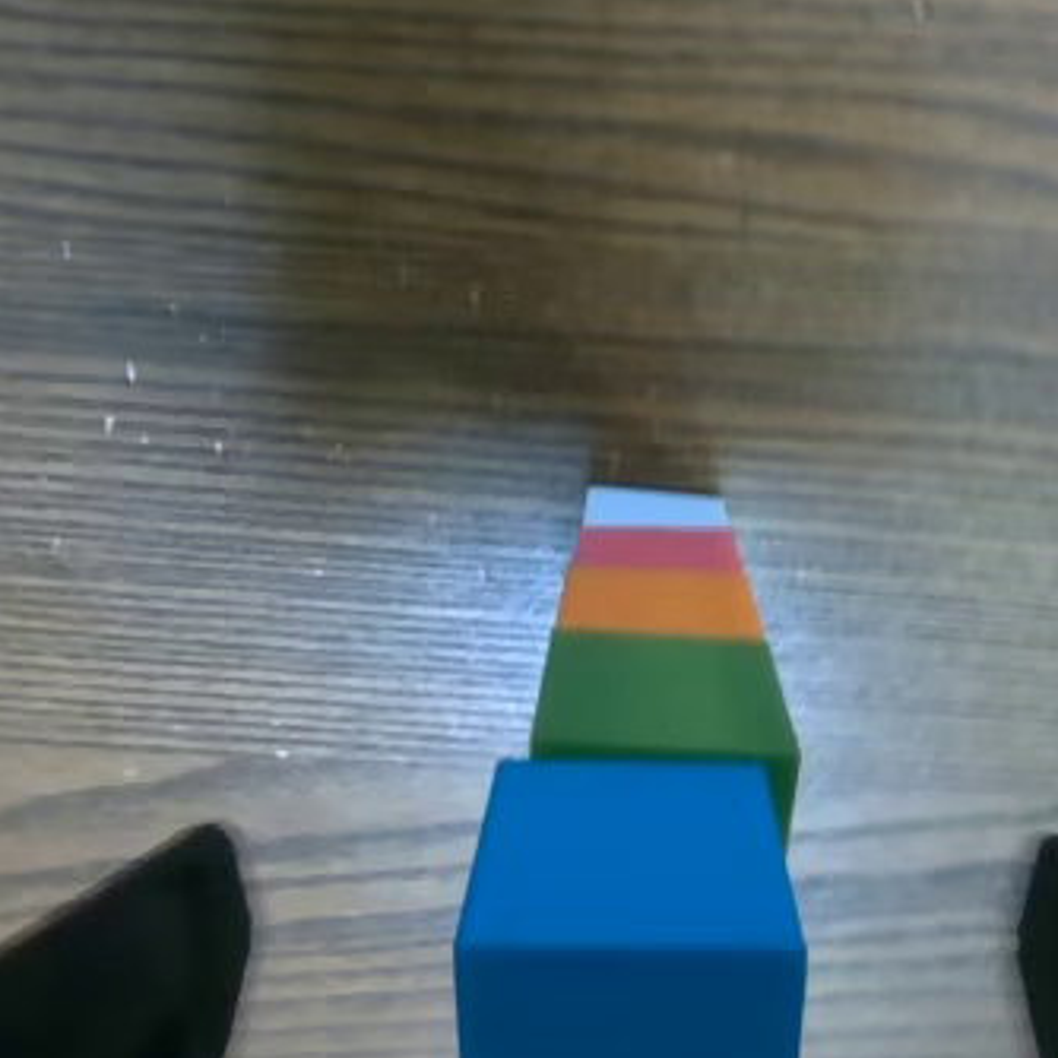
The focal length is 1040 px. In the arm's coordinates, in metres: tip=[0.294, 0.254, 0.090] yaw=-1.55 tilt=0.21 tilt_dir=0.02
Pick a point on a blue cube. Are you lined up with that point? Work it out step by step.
Blue cube: pixel (625, 942)
Spot straight below the gripper: (629, 887)
Offset right in the image ≈ -0.001 m
Offset up in the image ≈ 0.009 m (measured in the arm's xy plane; from this camera angle, the point appears below the landing spot)
Image right, in the arm's axes = (cos(yaw), sin(yaw)) = (cos(-1.55), sin(-1.55)) = (0.021, -1.000)
Image up, in the arm's axes = (-sin(yaw), cos(yaw)) = (1.000, 0.021)
Move = offset right × image right + offset up × image up = -0.001 × (0.021, -1.000) + 0.009 × (1.000, 0.021) = (0.009, 0.001) m
New position = tip + move = (0.294, 0.254) + (0.009, 0.001) = (0.303, 0.255) m
Length of the move = √(0.009² + 0.001²) = 0.009 m
Lined up (within 0.02 m)? 0.009 < 0.02, so yes
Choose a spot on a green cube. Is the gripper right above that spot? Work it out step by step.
Green cube: pixel (647, 698)
Spot straight below the gripper: (629, 887)
Offset right in the image ≈ 0.001 m
Offset up in the image ≈ 0.013 m
Image right, in the arm's axes = (cos(yaw), sin(yaw)) = (cos(-1.55), sin(-1.55)) = (0.021, -1.000)
Image up, in the arm's axes = (-sin(yaw), cos(yaw)) = (1.000, 0.021)
Move = offset right × image right + offset up × image up = 0.001 × (0.021, -1.000) + 0.013 × (1.000, 0.021) = (0.013, -0.001) m
New position = tip + move = (0.294, 0.254) + (0.013, -0.001) = (0.307, 0.253) m
Length of the move = √(0.013² + (-0.001)²) = 0.013 m
Lined up (within 0.02 m)? 0.013 < 0.02, so yes
